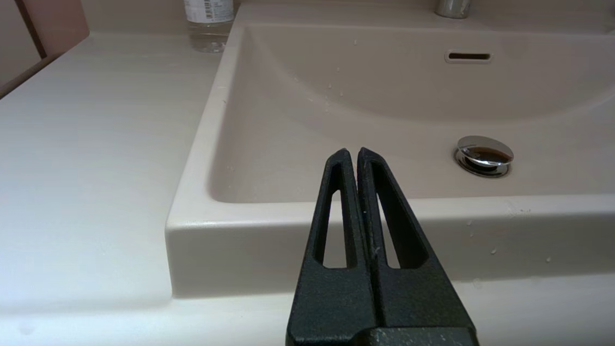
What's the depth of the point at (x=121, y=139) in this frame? 13.4 inches
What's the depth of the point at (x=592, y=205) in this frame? 7.7 inches
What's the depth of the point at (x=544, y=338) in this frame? 7.5 inches
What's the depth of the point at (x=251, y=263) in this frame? 7.6 inches
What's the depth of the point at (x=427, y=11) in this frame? 21.1 inches
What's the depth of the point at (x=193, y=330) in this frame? 7.7 inches
